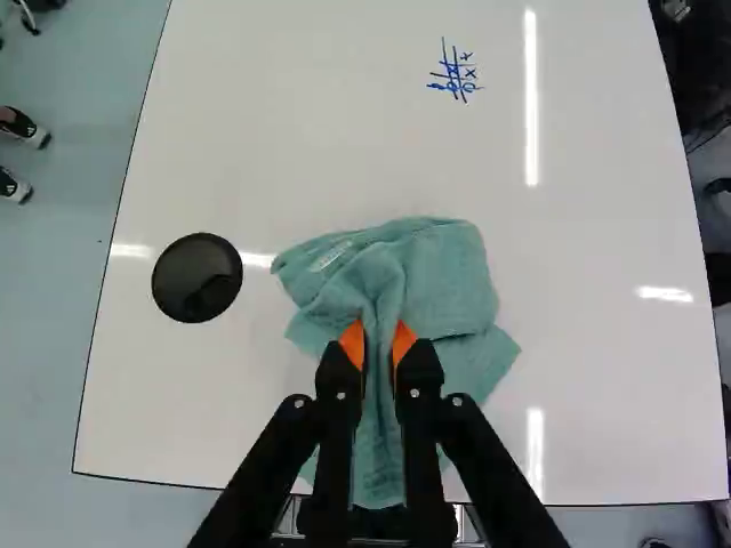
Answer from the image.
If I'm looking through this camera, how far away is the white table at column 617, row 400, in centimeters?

around 24.6 centimeters

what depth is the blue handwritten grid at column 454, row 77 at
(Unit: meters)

around 0.302 meters

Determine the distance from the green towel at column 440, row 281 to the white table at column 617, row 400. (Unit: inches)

around 8.1 inches

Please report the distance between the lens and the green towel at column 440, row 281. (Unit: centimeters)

around 21.0 centimeters

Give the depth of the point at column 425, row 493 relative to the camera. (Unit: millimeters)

around 88 millimeters

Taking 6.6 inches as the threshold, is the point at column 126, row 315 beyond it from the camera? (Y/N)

Y

